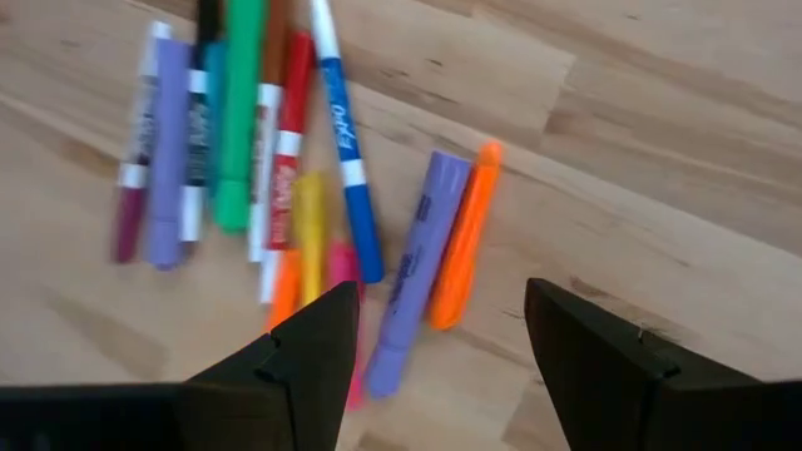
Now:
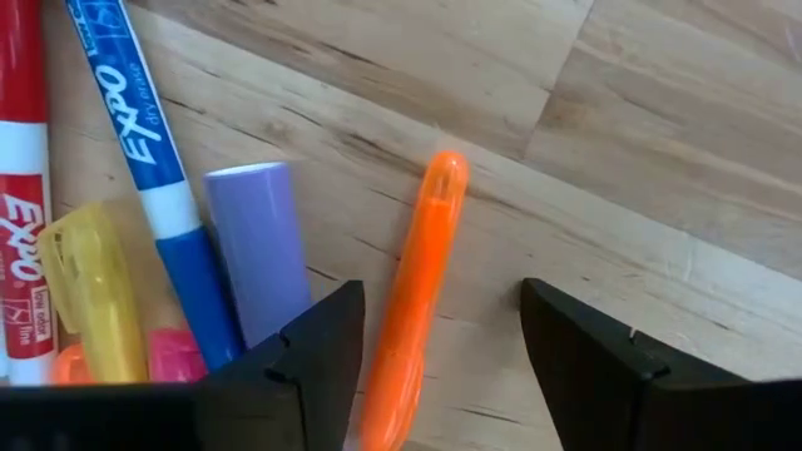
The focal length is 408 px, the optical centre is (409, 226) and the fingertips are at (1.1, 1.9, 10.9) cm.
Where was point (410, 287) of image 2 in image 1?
[465, 215]
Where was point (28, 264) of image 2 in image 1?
[284, 200]
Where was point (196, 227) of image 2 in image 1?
[364, 182]
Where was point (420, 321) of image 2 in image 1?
[470, 237]
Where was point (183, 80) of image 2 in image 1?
[364, 113]
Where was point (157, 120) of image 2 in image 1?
[353, 130]
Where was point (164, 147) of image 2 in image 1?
[355, 142]
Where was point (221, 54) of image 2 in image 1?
[381, 100]
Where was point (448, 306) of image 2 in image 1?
[494, 237]
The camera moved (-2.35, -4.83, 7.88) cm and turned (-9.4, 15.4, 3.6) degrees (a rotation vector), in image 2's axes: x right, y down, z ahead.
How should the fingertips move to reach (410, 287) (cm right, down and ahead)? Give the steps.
In image 1: (465, 215)
Lens distortion: small
With the camera's turn undone = (465, 215) rotated by (9.4, -15.4, -3.6) degrees = (352, 147)
Disparity in y = 147 − 287 = -140 px
Pixels from centre = 147 − 226 = -79 px
Depth = (focal length × move down − pixels from centre × move ahead) ÷ disparity = (408 × (-4.83) − (-79) × 7.88) ÷ (-140) = (-1970.64 − (-622.52)) ÷ (-140) = -1348.12 ÷ (-140) = 9.6 cm
Right of the camera = (x − centre x) × depth ÷ focal length = (410 − 409) × 9.6 ÷ 408 = 0.0 cm
Down from the camera = (y − centre y) × depth ÷ focal length = (287 − 226) × 9.6 ÷ 408 = 1.4 cm
Offset = (right, down, depth) − fingertips = (0.0, 1.4, 9.6) − (1.1, 1.9, 10.9) = (-1.1, -0.5, -1.3) cm
Between the fingers? yes
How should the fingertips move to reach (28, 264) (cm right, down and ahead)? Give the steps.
In image 1: (284, 200)
Lens distortion: small
With the camera's turn undone = (284, 200) rotated by (9.4, -15.4, -3.6) degrees = (140, 136)
Disparity in y = 136 − 264 = -128 px
Pixels from centre = 136 − 226 = -90 px
Depth = (focal length × move down − pixels from centre × move ahead) ÷ disparity = (408 × (-4.83) − (-90) × 7.88) ÷ (-128) = (-1970.64 − (-709.2)) ÷ (-128) = -1261.44 ÷ (-128) = 9.9 cm
Right of the camera = (x − centre x) × depth ÷ focal length = (28 − 409) × 9.9 ÷ 408 = -9.2 cm
Down from the camera = (y − centre y) × depth ÷ focal length = (264 − 226) × 9.9 ÷ 408 = 0.9 cm
Offset = (right, down, depth) − fingertips = (-9.2, 0.9, 9.9) − (1.1, 1.9, 10.9) = (-10.3, -1.0, -1.0) cm
Between the fingers? no
